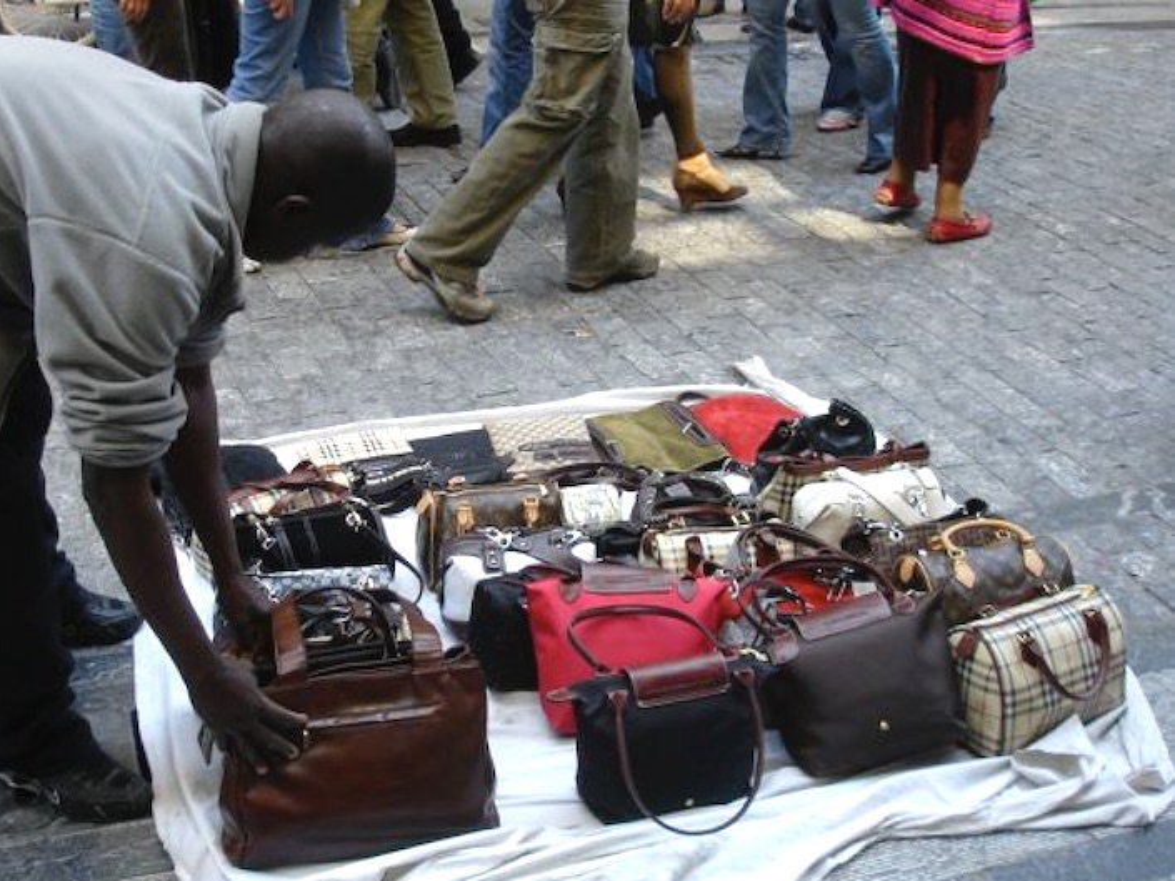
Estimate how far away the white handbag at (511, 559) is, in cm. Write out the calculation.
Endpoints: (442, 620), (590, 537)
Actual size ≈ 36.3 cm
Size in the image = √((590 - 442)² + (620 - 537)²) = 170 px
Focal length ≈ 1540 px
Depth = focal length × actual size / size in the image = 1540 × 36.3 / 170 = 328.8 cm
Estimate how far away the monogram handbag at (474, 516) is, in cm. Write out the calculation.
Endpoints: (418, 565), (559, 490)
Actual size ≈ 36.7 cm
Size in the image = √((559 - 418)² + (565 - 490)²) = 160 px
Depth = focal length × actual size / size in the image = 1540 × 36.7 / 160 = 353.2 cm
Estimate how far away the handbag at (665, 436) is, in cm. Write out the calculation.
Endpoints: (586, 421), (727, 456)
Actual size ≈ 39.8 cm
Size in the image = √((727 - 586)² + (456 - 421)²) = 145 px
Depth = focal length × actual size / size in the image = 1540 × 39.8 / 145 = 422.7 cm
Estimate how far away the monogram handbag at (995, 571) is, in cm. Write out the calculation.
Endpoints: (906, 590), (1055, 540)
Actual size ≈ 32.8 cm
Size in the image = √((1055 - 906)² + (590 - 540)²) = 157 px
Depth = focal length × actual size / size in the image = 1540 × 32.8 / 157 = 321.7 cm
